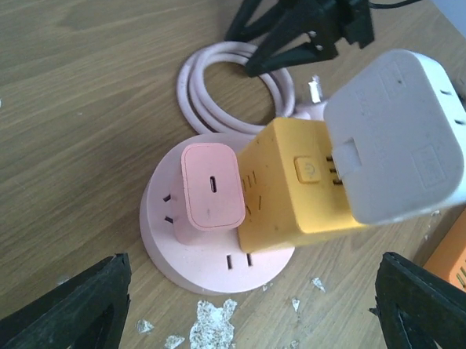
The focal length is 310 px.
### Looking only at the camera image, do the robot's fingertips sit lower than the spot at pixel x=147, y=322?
No.

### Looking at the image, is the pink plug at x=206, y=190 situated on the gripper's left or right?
Pretty sure it's left.

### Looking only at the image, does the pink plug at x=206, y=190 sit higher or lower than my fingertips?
In the image, the pink plug at x=206, y=190 appears higher than the fingertips.

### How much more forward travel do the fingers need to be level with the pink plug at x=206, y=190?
5.0 cm ahead.

